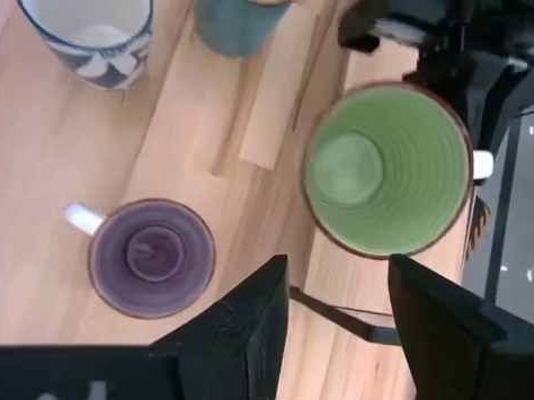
**If each half of the frame held a separate inventory, which half's inventory, right or left, would be missing the mug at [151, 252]?**
right

**To centre the mug in the photo, should the mug be slid left or right, as seen from the camera?**
right

**Imagine arms parked at each side of the frame. Which arm, right or left, would need to stretch less to reach the white handle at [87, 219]?**
left

